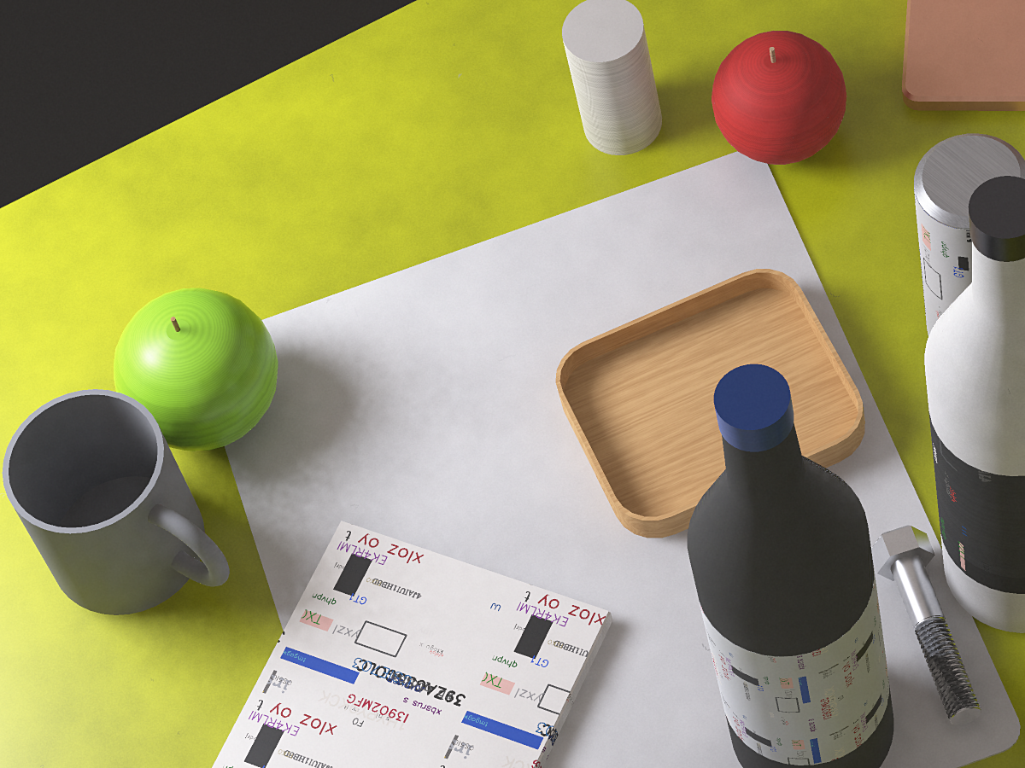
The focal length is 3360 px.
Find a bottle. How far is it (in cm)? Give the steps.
Pixel: (788, 592)
Edge pixels: (694, 582), (871, 557)
Apparent span = √((871 - 694)² + (582 - 557)²) = 179 px
True span ≈ 7.4 cm
Depth = focal length · true span / apparent span = 3360 · 7.4 / 179 = 138.9 cm
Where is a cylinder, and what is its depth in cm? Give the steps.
Pixel: (612, 75)
Edge pixels: (573, 84), (652, 68)
Apparent span = √((652 - 573)² + (84 - 68)²) = 81 px
True span ≈ 4.1 cm
Depth = focal length · true span / apparent span = 3360 · 4.1 / 81 = 170.1 cm
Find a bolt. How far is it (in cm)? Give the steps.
Pixel: (927, 617)
Edge pixels: (892, 530), (969, 721)
Apparent span = √((969 - 892)² + (721 - 530)²) = 206 px
True span ≈ 10.0 cm
Depth = focal length · true span / apparent span = 3360 · 10.0 / 206 = 163.1 cm
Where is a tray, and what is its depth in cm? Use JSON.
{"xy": [671, 380], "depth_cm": 166.6}
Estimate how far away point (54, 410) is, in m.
1.622
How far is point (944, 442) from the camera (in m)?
1.453
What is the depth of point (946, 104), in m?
1.722
